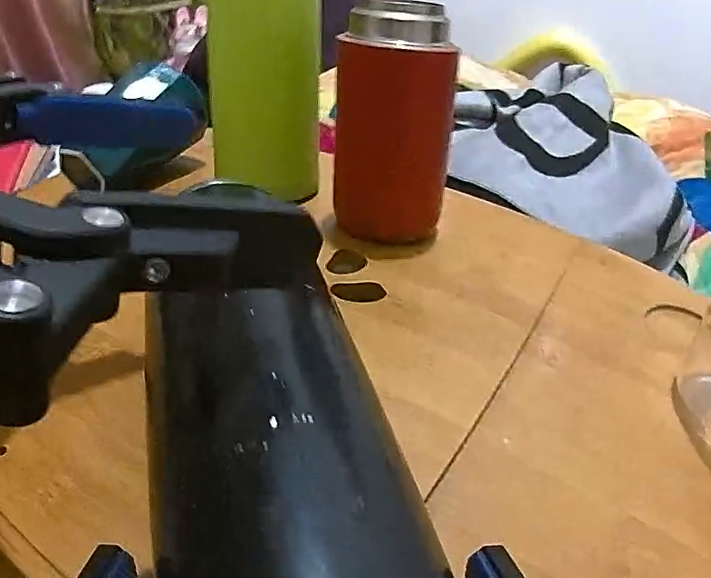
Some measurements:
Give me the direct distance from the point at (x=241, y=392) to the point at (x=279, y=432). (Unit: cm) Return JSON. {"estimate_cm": 1.3}
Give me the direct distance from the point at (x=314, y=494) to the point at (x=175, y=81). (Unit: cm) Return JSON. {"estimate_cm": 32.9}
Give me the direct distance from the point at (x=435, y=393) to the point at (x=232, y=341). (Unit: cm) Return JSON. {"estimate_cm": 10.8}
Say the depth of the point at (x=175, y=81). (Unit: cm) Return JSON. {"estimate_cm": 34.8}
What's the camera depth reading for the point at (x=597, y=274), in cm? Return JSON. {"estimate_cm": 30.6}
